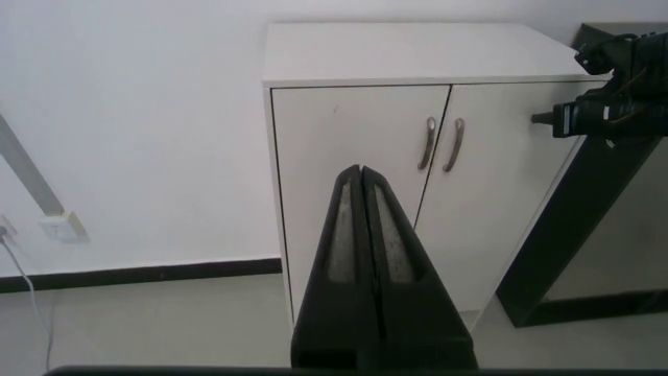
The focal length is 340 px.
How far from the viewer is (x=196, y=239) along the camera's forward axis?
92.6 centimetres

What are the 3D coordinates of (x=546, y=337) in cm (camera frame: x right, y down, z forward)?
(60.3, 40.8, 94.8)

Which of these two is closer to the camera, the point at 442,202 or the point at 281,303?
the point at 442,202

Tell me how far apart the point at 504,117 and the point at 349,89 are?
0.232 meters

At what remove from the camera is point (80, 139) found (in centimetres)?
70.0

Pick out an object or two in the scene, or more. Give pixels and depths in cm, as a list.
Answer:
- cabinet (355, 136): 46.0 cm

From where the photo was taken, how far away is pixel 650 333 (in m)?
0.970

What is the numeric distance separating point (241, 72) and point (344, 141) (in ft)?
1.028

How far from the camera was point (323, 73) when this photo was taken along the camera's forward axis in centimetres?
41.3

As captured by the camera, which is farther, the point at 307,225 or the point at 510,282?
the point at 510,282

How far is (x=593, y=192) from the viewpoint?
655 mm

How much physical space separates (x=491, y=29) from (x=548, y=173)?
27.3 cm

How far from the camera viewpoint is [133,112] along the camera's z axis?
0.676m

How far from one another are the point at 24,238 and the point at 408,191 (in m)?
0.960

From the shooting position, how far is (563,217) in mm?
732

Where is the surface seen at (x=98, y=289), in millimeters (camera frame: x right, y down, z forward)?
(-682, 283, 986)

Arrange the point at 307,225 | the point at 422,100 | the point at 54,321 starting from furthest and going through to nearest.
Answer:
the point at 54,321
the point at 307,225
the point at 422,100

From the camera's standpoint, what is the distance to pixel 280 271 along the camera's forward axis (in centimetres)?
103.9
